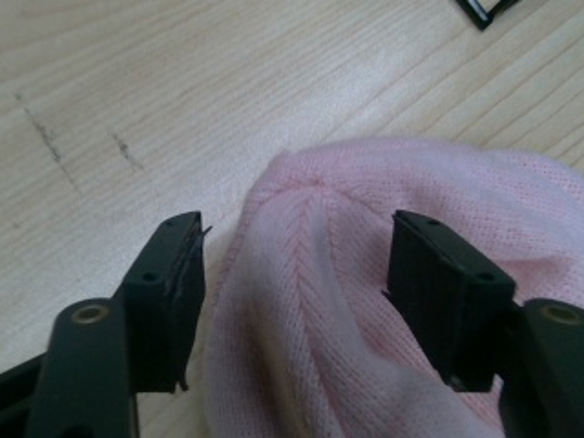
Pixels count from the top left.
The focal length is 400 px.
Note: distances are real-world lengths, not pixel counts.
Question: Measure pixel <172, 81> to pixel <464, 190>, straight line. Round it.
Answer: The distance is about 11 centimeters.

Question: What's the distance to pixel <172, 81> from the camera position? Round it.
Answer: It's about 14 centimeters away.

Question: Pixel <349, 165> from pixel <303, 168>, distance? Round it.
Answer: About 2 centimeters.

Question: Tell me: pixel <471, 311> or pixel <303, 168>, which is nearer the camera?
Answer: Closer: pixel <471, 311>

Question: How far back from the lens is pixel <334, 245>? Round it.
Answer: I'd say 12 centimeters.

Question: How far is pixel <471, 311> to pixel <334, 245>? Round it.
Answer: Close to 5 centimeters.

Question: Tell me the distance between the camera and pixel <464, 190>. Round it.
Answer: Looks like 13 centimeters.

Question: What distance is pixel <349, 165> from the camera at? Round it.
Answer: 13 centimeters, roughly.

